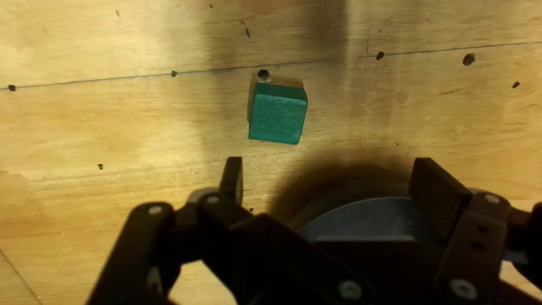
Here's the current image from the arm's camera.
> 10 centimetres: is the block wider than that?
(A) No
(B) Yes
(A)
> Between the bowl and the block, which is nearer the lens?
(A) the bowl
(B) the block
(B)
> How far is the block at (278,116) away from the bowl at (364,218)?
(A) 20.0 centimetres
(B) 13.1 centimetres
(B)
